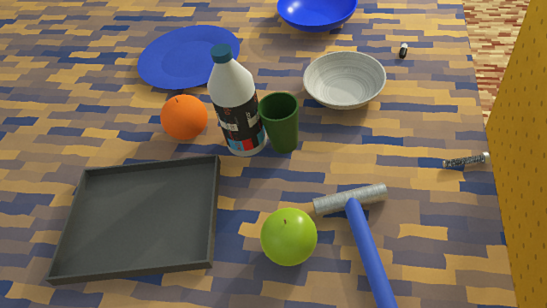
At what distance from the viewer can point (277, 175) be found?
684 mm

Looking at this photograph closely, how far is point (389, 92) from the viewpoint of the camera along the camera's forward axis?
0.768m

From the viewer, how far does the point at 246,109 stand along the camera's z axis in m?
0.640

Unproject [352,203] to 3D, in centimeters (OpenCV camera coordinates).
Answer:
(11.5, 7.1, 60.2)

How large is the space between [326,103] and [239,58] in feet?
0.887

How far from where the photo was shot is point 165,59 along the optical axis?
92.1 cm

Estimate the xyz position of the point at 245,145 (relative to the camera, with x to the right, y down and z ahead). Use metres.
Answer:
(-0.046, -0.015, 0.697)

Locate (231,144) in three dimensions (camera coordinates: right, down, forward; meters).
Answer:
(-0.069, -0.017, 0.704)

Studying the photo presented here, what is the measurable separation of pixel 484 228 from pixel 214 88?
0.438 metres

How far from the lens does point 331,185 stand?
657 millimetres

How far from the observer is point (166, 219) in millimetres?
660

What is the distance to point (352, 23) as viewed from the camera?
36.33 inches

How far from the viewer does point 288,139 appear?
26.80 inches

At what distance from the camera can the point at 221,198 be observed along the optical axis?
2.209 ft
